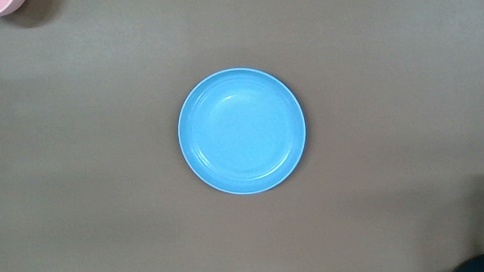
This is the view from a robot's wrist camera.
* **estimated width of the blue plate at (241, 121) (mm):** 198
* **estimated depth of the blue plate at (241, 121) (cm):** 54.8
